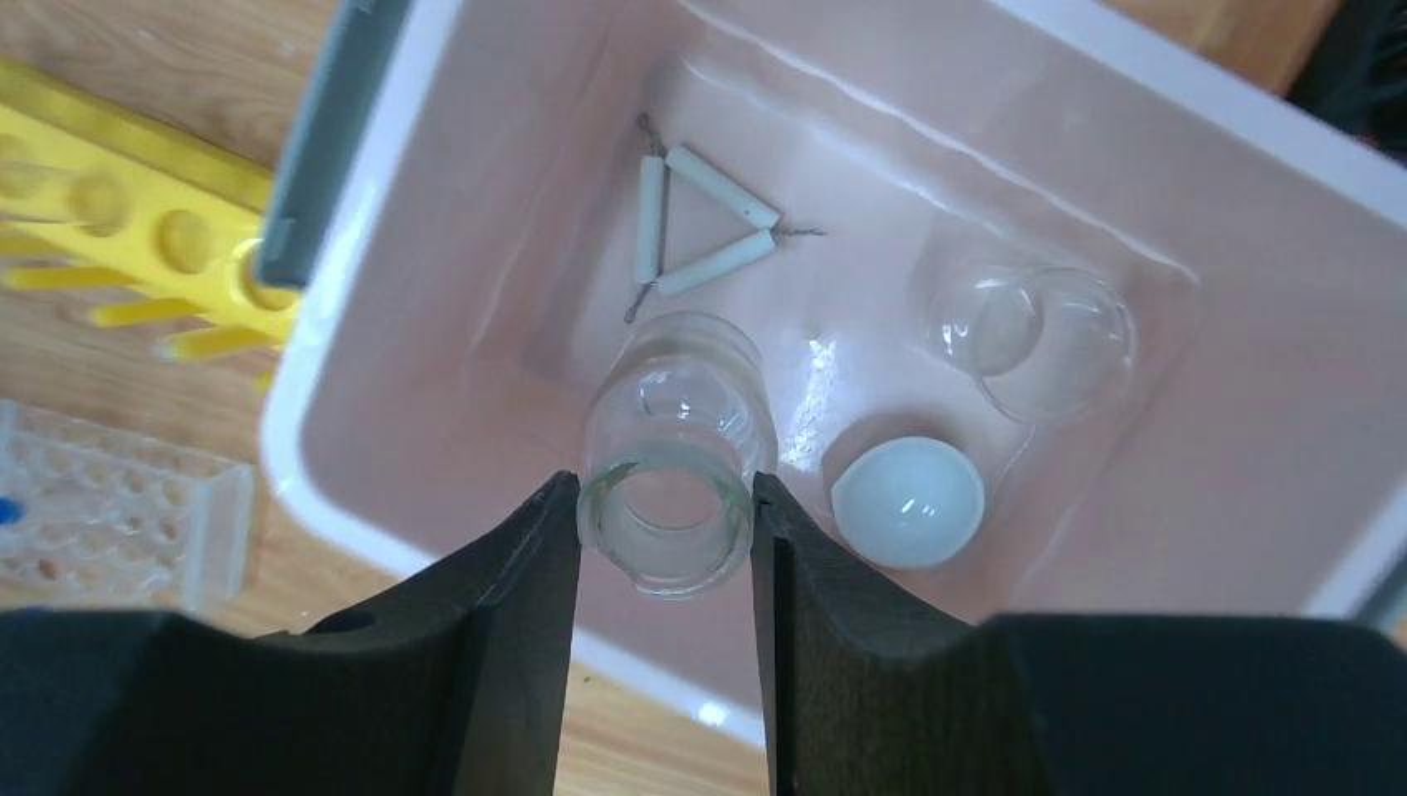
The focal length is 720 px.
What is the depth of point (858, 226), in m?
0.314
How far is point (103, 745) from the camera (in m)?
0.031
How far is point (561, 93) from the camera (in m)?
0.259
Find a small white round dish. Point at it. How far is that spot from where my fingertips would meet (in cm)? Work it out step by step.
Where the fingertips would meet: at (668, 488), depth: about 14.9 cm
Small white round dish: at (906, 496), depth: about 31.7 cm
Forward = object depth - fingertip depth = 31.7 - 14.9 = 16.8 cm
Right of the fingertips: about 9.9 cm
Down from the fingertips: about 2.6 cm
Total distance = sqrt(forward^2 + right^2 + down^2) = sqrt(16.8^2 + 9.9^2 + 2.6^2) = 19.7 cm
